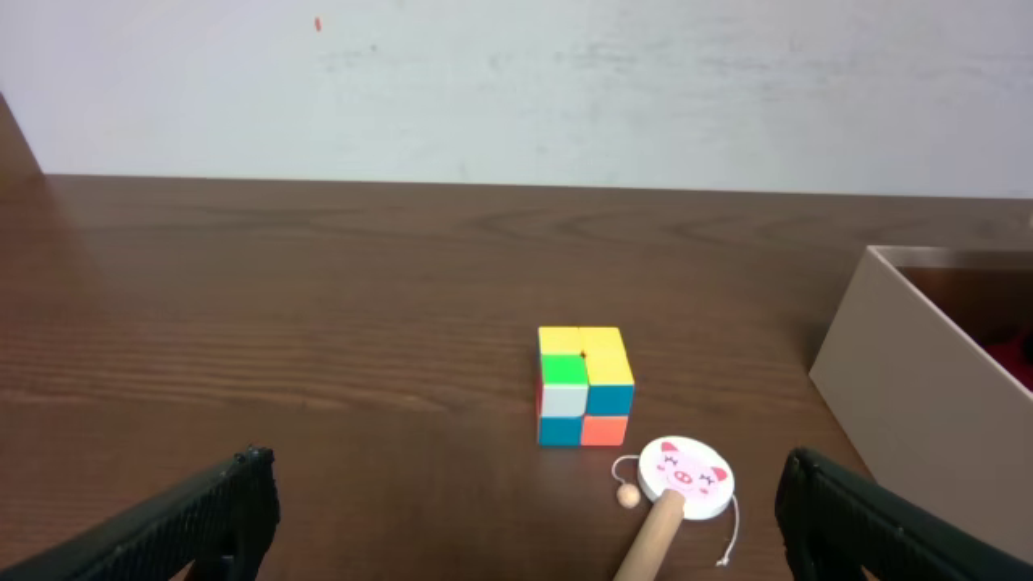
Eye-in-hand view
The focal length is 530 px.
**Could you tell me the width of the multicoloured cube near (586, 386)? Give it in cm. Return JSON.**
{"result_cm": 5.1}

